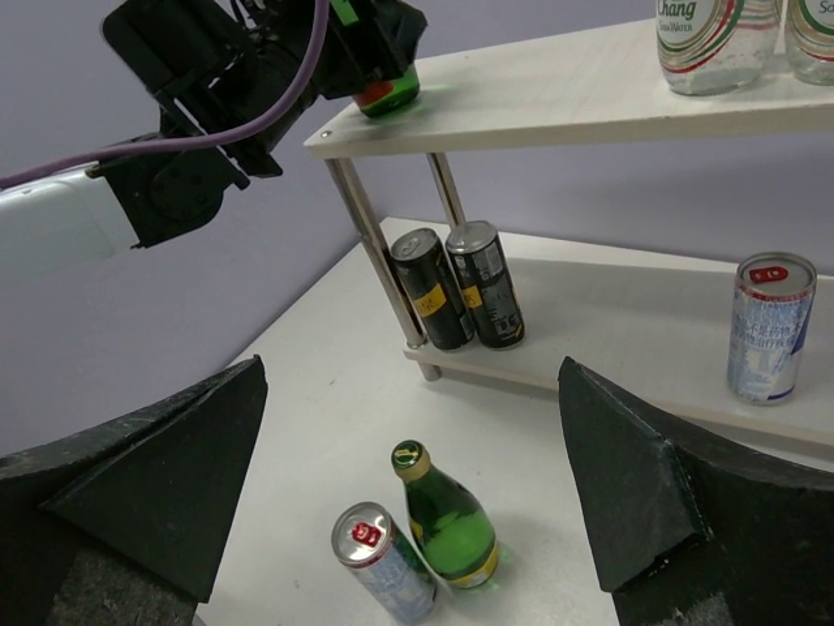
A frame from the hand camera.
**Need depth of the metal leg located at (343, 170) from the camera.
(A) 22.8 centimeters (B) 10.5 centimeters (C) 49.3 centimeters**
C

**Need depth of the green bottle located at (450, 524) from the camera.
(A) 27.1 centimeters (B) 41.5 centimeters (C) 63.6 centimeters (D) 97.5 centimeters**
B

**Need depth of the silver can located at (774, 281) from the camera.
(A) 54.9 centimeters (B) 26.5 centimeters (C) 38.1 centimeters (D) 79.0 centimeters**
C

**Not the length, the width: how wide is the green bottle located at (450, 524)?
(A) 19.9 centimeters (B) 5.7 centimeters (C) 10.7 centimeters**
B

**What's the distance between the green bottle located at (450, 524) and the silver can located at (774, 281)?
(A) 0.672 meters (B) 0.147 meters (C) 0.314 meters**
C

